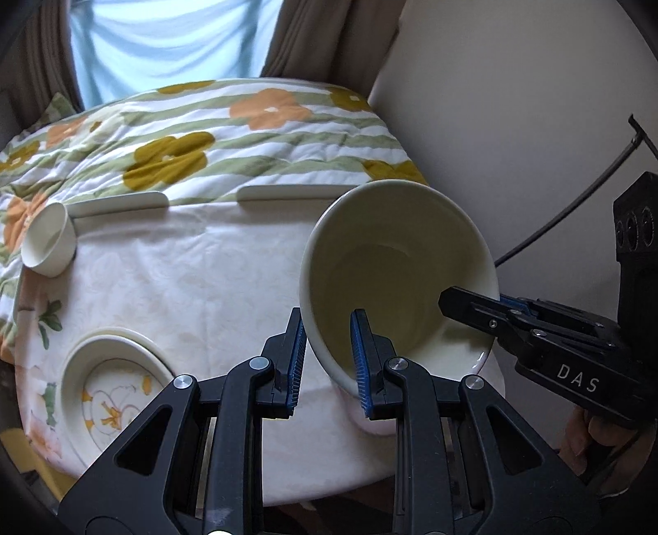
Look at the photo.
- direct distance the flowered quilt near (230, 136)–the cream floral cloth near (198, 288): 25.1 inches
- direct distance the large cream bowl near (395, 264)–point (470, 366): 3.2 inches
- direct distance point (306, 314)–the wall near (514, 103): 31.2 inches
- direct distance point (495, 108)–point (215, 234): 31.9 inches
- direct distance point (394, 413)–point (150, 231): 14.7 inches
